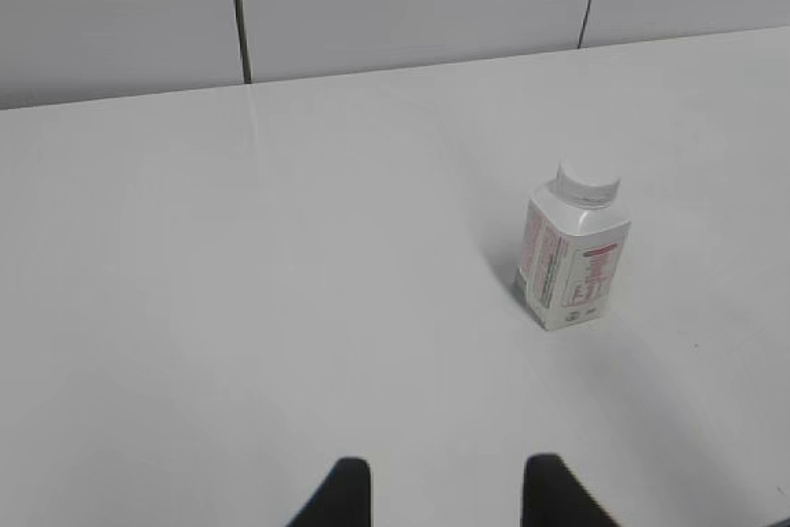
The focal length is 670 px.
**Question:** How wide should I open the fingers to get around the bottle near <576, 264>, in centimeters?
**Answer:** Just about 6.1 cm.

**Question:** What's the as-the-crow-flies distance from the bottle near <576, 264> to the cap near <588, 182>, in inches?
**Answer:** Roughly 2.0 in in a straight line.

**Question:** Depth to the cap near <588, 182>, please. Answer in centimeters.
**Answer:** About 38.3 cm from the camera.

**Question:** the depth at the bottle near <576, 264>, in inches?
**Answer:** The camera is 16.1 in from the bottle near <576, 264>.

